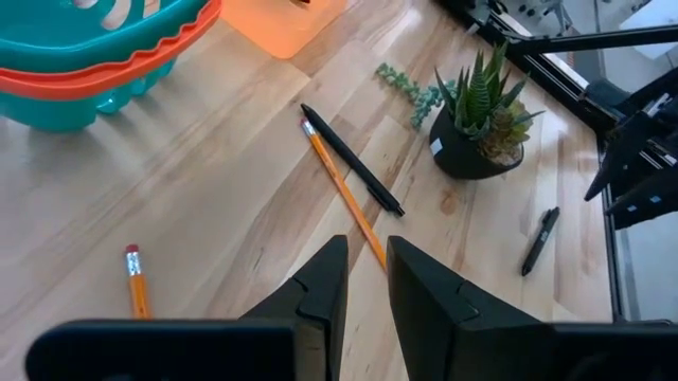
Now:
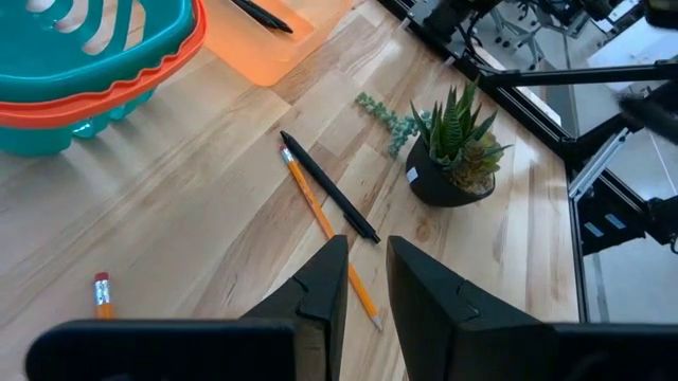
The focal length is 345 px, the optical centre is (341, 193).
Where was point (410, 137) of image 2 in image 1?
[433, 107]
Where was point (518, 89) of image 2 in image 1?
[546, 56]
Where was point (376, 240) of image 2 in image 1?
[401, 213]
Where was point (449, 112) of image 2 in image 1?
[476, 79]
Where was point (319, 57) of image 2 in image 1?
[337, 28]
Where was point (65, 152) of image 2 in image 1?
[90, 128]
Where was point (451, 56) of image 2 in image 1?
[475, 23]
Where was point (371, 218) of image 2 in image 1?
[395, 191]
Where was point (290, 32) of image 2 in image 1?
[307, 2]
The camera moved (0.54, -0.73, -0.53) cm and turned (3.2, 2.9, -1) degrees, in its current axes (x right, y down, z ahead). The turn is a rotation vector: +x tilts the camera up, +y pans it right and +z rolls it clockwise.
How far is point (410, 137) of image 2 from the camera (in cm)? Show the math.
In image 1: (433, 107)
Lens distortion: small
Without the rotation = (433, 107) rotated by (-3.2, -2.9, 1) degrees = (415, 130)
Disparity in y = 130 − 137 = -7 px, too small to triangulate
Depth ≈ 46.3 cm
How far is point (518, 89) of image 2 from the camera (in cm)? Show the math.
In image 1: (546, 56)
Lens distortion: small
Without the rotation = (546, 56) rotated by (-3.2, -2.9, 1) degrees = (521, 85)
Disparity in y = 85 − 89 = -4 px, too small to triangulate
Depth ≈ 70.8 cm
